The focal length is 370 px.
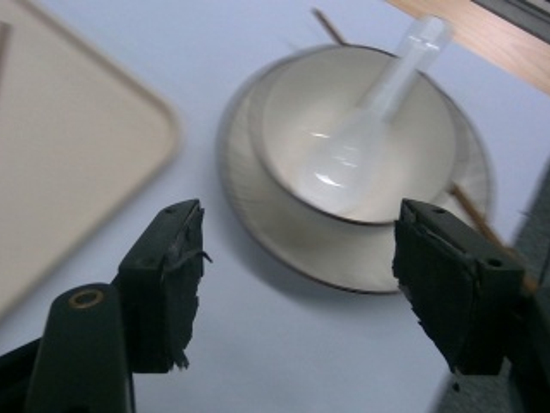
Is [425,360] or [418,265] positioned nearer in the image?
[418,265]

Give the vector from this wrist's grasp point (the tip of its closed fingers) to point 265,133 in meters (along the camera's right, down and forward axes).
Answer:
(-0.012, -0.046, 0.090)

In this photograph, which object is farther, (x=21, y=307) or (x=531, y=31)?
(x=531, y=31)

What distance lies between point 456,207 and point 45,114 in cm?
29.8

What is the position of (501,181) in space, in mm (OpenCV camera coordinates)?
(175, -19, 292)

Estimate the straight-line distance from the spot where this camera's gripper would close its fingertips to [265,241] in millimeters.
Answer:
108

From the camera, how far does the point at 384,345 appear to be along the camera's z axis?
0.768 feet

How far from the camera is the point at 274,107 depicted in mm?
211

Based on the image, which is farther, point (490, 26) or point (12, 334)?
point (490, 26)

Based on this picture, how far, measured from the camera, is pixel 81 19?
1.000 ft

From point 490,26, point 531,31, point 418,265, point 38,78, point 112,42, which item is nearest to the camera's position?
point 418,265

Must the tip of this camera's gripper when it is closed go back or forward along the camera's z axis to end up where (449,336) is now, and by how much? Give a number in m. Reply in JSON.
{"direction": "back", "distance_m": 0.036}

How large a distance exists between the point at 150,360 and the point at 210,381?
0.522 ft

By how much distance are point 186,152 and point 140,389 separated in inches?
6.14

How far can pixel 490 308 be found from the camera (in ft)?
0.226

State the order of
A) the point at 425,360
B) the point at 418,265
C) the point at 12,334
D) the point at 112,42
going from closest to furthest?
1. the point at 418,265
2. the point at 12,334
3. the point at 425,360
4. the point at 112,42

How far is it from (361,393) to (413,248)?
0.546 ft

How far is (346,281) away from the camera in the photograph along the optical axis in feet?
0.717

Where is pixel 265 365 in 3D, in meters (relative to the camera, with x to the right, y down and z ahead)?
(-0.006, 0.094, 0.221)

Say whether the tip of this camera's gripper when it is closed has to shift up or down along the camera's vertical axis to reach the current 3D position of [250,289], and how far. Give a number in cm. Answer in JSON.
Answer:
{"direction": "down", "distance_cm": 4.6}

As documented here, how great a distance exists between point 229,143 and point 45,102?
0.146m

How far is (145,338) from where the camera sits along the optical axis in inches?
2.79

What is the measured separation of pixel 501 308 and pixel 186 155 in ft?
0.763

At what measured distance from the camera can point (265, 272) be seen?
243mm

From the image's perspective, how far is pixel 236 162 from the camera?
0.236 meters

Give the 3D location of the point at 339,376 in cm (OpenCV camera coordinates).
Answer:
(3.8, 10.1, 22.3)

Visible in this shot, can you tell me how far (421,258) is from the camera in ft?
0.284
